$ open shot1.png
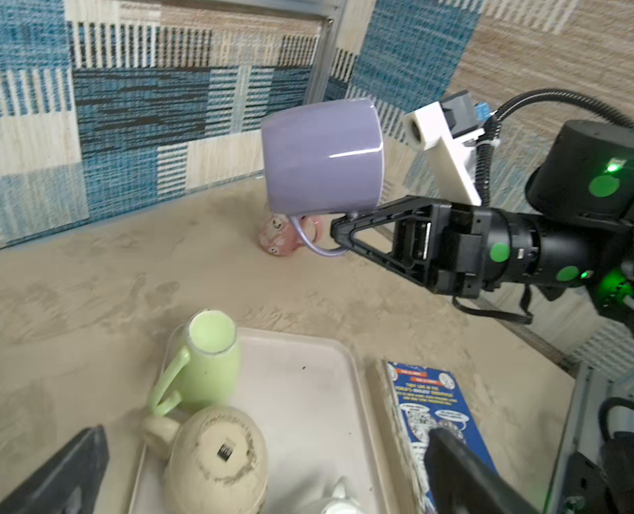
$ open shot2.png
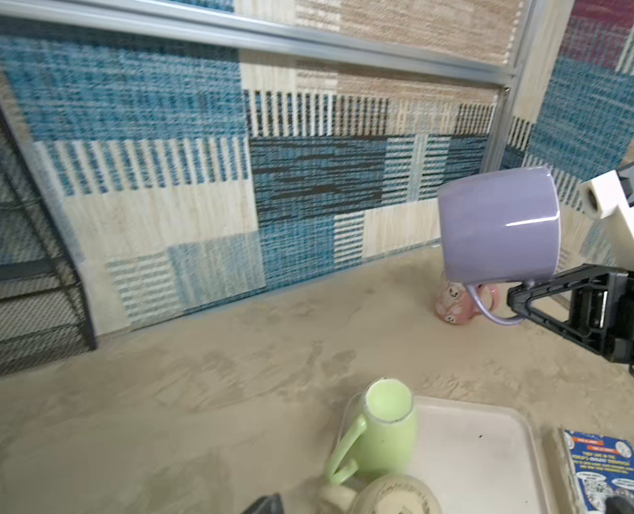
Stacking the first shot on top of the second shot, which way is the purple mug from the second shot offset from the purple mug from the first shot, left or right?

right

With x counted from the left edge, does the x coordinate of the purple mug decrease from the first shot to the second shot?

no

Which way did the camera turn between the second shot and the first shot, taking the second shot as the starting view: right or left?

right

